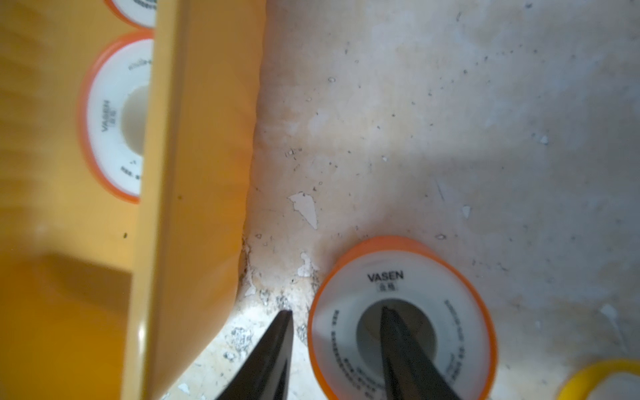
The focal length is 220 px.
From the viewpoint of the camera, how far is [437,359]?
0.248 ft

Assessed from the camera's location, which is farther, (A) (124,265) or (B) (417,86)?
(A) (124,265)

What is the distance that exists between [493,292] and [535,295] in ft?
0.056

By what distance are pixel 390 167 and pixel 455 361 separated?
0.074 meters

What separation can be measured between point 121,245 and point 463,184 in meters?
0.187

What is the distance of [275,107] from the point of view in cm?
11.8

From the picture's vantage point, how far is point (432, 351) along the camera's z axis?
3.06 inches

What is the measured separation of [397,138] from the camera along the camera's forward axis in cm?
10.8

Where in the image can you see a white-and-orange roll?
[449,312]

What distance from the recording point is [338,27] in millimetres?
112

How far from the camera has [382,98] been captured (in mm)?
109

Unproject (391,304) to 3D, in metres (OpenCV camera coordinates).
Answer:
(0.025, 0.039, 0.086)

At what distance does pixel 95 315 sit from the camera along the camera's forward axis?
128mm

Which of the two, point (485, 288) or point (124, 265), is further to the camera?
point (124, 265)

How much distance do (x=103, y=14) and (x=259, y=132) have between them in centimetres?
10.7

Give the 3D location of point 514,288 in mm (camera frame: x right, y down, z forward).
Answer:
(85, 40, 102)

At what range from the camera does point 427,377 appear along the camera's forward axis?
60 mm
